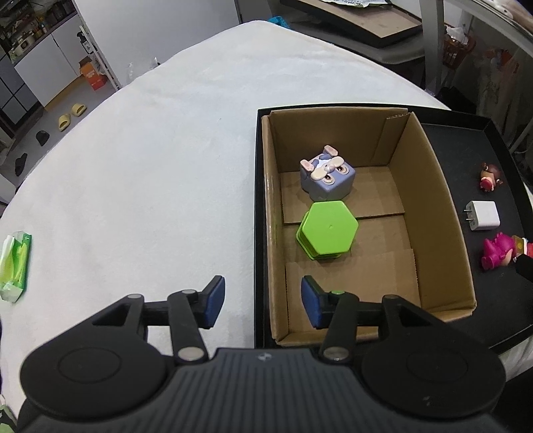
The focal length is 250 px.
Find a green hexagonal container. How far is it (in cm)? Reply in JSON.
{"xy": [328, 227], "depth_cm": 19.9}
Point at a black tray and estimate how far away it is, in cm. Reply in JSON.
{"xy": [463, 140], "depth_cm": 27.4}
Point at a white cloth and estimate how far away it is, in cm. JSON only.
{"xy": [117, 209], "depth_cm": 30.8}
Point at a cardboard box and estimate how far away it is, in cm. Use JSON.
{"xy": [408, 250], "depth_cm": 21.9}
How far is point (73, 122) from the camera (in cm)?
124.4
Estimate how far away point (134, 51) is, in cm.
98.2
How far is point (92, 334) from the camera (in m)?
0.058
